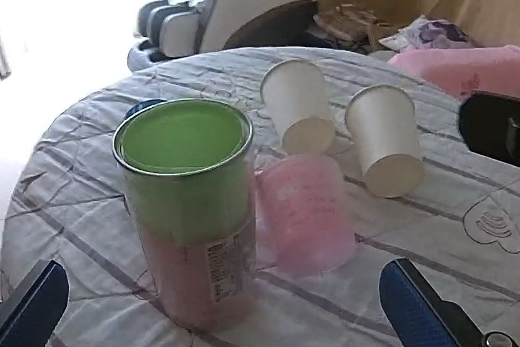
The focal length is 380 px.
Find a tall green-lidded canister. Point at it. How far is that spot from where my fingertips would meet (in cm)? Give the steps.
Where the fingertips would meet: at (220, 252), depth ≈ 13.1 cm
Tall green-lidded canister: at (189, 209), depth ≈ 17.0 cm
Forward = object depth − fingertip depth = 17.0 − 13.1 = 3.9 cm
Right of the fingertips ≈ -1.4 cm
Down from the fingertips ≈ -0.9 cm
Distance = √(forward² + right² + down²) = √(3.9² + (-1.4)² + (-0.9)²) = 4.2 cm
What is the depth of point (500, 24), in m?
1.141
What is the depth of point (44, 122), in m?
1.851
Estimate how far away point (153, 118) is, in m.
0.199
